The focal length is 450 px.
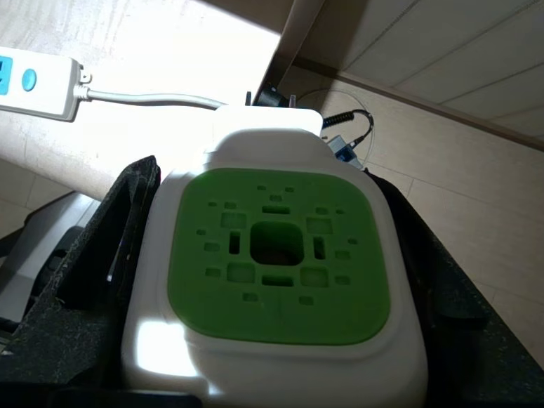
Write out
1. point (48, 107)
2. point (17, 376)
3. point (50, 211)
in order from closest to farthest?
point (17, 376) → point (48, 107) → point (50, 211)

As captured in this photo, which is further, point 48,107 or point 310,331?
point 48,107

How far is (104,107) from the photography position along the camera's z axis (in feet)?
1.328

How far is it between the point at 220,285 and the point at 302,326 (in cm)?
1.4

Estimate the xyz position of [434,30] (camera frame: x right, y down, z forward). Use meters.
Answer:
(0.261, -0.281, 0.775)

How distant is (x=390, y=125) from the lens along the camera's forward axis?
3.951 ft

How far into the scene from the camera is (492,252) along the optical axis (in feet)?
3.992

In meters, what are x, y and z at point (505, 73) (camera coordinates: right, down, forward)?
(0.402, -0.227, 0.844)

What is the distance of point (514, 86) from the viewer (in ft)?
2.885

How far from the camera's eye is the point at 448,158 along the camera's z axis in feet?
3.966

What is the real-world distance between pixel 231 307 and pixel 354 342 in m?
0.019

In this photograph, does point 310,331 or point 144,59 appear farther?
point 144,59

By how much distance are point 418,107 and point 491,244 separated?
387 mm

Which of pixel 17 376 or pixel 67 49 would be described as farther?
pixel 67 49

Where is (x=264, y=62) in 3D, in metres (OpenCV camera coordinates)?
(-0.008, -0.127, 0.414)

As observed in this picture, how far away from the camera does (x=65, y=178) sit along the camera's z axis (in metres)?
0.406

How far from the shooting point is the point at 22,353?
66mm

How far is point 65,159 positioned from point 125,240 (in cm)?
35.4

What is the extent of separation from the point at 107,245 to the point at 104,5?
15.36 inches

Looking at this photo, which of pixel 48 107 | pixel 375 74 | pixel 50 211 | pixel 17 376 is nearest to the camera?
pixel 17 376

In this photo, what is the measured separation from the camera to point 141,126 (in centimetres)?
40.6

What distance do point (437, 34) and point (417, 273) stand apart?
2.584 ft

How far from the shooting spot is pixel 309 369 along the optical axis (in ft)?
0.226
